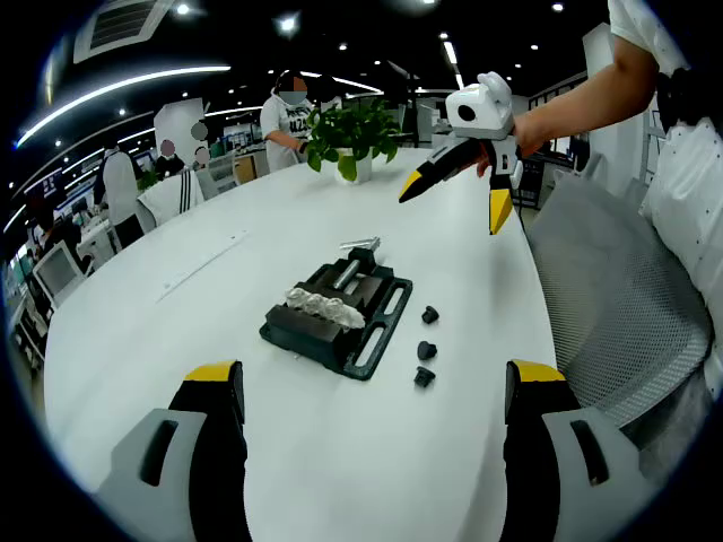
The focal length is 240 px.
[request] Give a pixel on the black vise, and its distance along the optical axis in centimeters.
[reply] (314,332), 19.5 centimeters
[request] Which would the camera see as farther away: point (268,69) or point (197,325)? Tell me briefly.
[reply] Point (268,69) is further away.
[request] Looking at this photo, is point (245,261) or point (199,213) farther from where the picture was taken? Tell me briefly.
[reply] That would be point (199,213).
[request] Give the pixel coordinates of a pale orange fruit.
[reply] This photo doesn't show any pale orange fruit.
